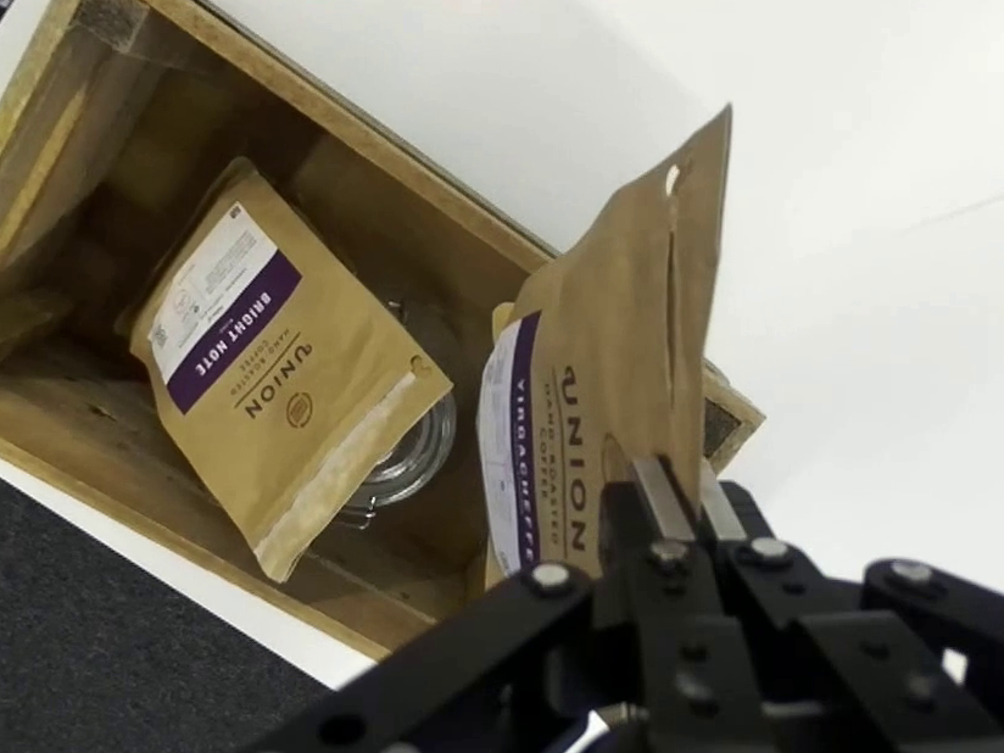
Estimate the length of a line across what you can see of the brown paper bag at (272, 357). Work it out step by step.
Actual size: about 12.5 cm
Endpoints: (179, 446), (356, 279)
Apparent size = sqrt((356 - 179)^2 + (446 - 279)^2) = 243 px
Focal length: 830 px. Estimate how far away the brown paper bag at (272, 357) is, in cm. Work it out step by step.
Depth = focal length * actual size / apparent size = 830 * 12.5 / 243 = 42.7 cm
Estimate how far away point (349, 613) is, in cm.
43.9
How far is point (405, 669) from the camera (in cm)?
10.1
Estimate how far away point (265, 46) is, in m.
0.47
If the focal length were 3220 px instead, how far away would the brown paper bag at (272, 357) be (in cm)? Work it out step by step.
Depth = focal length * actual size / apparent size = 3220 * 12.5 / 243 = 165.6 cm
